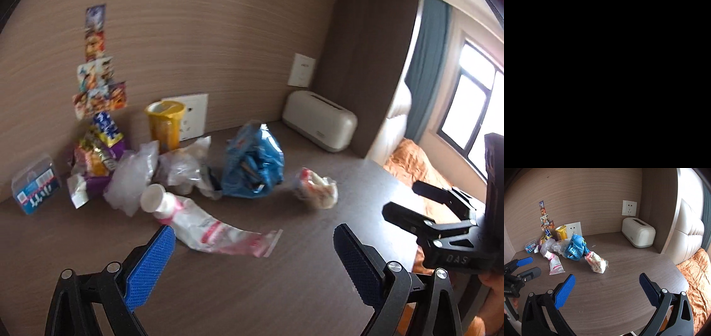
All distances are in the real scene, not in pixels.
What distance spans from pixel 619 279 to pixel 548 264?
0.894 feet

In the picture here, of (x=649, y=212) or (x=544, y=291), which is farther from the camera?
(x=649, y=212)

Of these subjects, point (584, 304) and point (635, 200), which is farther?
point (635, 200)

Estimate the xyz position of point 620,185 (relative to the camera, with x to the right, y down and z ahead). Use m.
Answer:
(0.066, -0.324, 0.276)

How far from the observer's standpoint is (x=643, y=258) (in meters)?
0.280

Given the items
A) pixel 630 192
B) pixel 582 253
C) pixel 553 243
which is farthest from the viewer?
pixel 630 192

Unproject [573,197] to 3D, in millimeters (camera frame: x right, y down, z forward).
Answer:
(-152, -250, 267)

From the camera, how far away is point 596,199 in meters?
0.305

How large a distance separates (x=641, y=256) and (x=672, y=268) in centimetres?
15.2

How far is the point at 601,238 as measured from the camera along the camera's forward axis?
39.1cm

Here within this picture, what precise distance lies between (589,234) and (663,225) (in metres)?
0.367

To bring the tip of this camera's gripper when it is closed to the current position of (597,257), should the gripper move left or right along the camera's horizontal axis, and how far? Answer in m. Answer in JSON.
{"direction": "left", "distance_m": 0.028}

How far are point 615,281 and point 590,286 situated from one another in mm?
70

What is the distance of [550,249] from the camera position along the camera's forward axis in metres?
0.276

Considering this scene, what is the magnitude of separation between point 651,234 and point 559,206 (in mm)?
435

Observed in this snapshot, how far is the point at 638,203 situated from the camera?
1.165 ft

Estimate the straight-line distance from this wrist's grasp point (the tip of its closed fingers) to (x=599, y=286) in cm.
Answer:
9.1

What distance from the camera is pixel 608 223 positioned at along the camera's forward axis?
0.397 metres

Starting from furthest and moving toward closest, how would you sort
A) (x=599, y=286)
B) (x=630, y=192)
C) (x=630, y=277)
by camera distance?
1. (x=630, y=192)
2. (x=630, y=277)
3. (x=599, y=286)

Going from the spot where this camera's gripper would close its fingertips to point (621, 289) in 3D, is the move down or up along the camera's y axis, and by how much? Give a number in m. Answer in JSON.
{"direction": "down", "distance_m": 0.061}

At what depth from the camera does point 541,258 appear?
0.879 ft

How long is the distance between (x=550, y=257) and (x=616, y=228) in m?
0.358

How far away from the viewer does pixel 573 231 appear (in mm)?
368

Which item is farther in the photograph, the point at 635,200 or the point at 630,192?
the point at 635,200

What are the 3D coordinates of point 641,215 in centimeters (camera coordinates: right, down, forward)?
(19.1, -20.7, 37.9)

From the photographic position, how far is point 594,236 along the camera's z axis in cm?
40.4

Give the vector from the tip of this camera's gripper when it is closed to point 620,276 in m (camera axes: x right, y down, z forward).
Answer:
(0.039, 0.032, 0.096)
